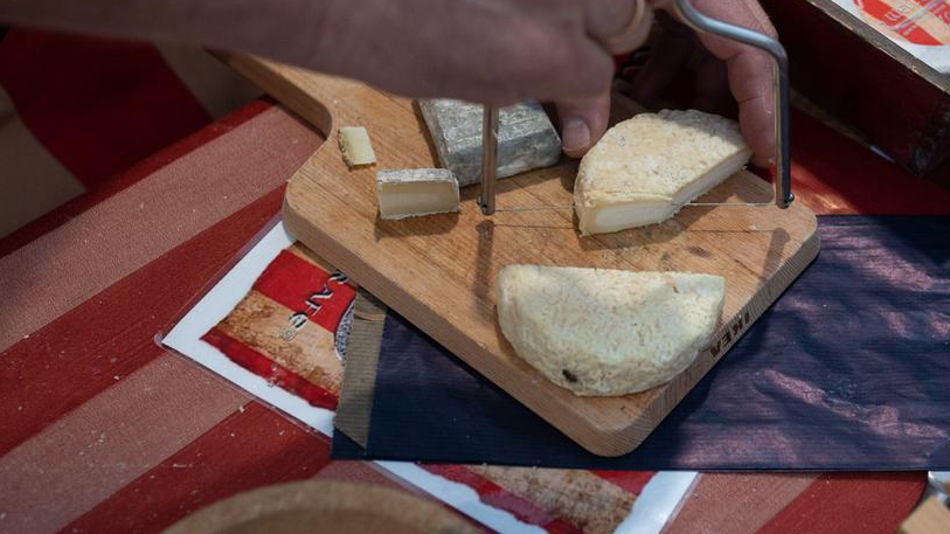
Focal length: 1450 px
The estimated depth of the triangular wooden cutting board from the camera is 65.2cm.
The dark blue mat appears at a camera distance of 64.1cm.
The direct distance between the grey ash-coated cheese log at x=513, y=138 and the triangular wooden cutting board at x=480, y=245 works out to 5.1cm.
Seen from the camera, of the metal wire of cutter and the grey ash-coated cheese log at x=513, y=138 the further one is the grey ash-coated cheese log.
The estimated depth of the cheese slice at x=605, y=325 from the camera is 60.4cm.
